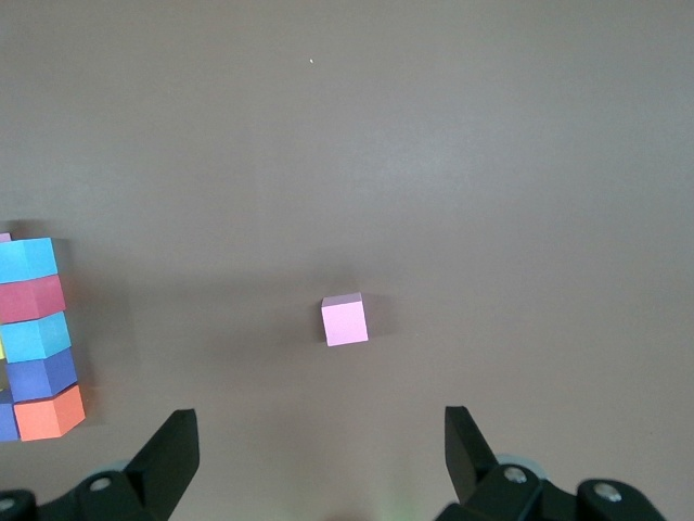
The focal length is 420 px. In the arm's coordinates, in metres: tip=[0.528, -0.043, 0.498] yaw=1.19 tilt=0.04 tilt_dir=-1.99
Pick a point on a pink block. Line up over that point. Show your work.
Pink block: pixel (343, 309)
Going straight down, the gripper lands at: (351, 263)
Gap right in the picture ≈ -0.011 m
Gap up in the picture ≈ -0.059 m
Picture right, in the arm's axes = (cos(yaw), sin(yaw)) = (cos(1.19), sin(1.19)) = (0.372, 0.928)
Picture up, in the arm's axes = (-sin(yaw), cos(yaw)) = (-0.928, 0.372)
Move = gap right × picture right + gap up × picture up = -0.011 × (0.372, 0.928) + (-0.059) × (-0.928, 0.372) = (0.051, -0.032) m
Target = tip + move = (0.528, -0.043) + (0.051, -0.032) = (0.579, -0.075) m
Distance to move = √(0.051² + (-0.032)²) = 0.060 m
Lined up before moving (within 0.02 m)? 0.060 ≥ 0.02, so no
